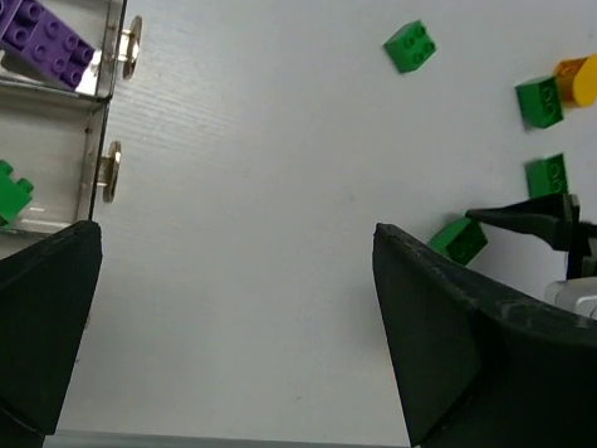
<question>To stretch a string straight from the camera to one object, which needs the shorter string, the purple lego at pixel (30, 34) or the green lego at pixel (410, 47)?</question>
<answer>The purple lego</answer>
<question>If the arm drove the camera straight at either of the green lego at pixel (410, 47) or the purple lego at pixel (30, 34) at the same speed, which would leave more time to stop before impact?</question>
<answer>The green lego</answer>
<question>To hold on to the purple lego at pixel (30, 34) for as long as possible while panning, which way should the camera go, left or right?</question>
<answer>Left</answer>
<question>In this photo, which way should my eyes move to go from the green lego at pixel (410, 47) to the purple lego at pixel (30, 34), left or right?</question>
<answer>Left</answer>
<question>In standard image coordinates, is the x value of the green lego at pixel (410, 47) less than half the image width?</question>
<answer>No</answer>
